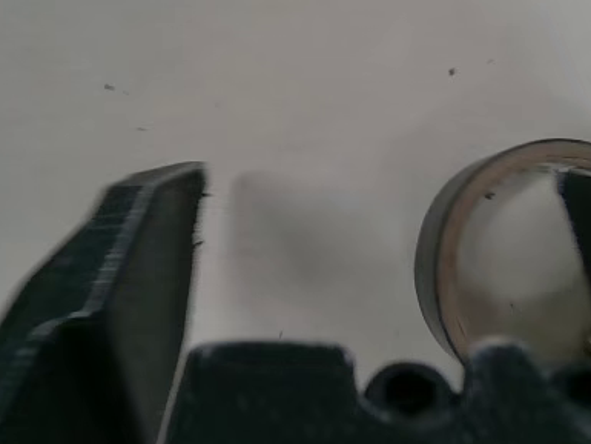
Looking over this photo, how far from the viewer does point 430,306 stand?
0.114 m

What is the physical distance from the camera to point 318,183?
11.9cm

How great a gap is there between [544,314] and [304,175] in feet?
0.177

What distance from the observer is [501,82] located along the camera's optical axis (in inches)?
4.65

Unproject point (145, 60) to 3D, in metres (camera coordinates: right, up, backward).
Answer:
(-0.030, 0.032, -0.120)

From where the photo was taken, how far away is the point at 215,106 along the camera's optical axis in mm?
120

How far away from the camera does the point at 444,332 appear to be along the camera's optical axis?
112 millimetres

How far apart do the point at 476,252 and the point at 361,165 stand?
2.9cm

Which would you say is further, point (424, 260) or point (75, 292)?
point (424, 260)

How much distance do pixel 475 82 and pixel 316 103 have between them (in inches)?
1.27

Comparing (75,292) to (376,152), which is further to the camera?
(376,152)

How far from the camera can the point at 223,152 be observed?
12.0 cm

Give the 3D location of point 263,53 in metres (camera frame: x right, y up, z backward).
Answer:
(-0.006, 0.034, -0.120)

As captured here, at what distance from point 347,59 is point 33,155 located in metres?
0.064

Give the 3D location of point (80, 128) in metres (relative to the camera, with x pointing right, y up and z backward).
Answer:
(-0.041, 0.018, -0.119)

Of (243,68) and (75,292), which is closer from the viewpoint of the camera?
(75,292)

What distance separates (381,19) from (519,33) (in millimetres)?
29

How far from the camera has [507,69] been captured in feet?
0.389

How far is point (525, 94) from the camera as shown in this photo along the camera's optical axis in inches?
4.64

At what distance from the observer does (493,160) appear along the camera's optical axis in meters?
0.112

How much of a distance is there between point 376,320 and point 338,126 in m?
0.038
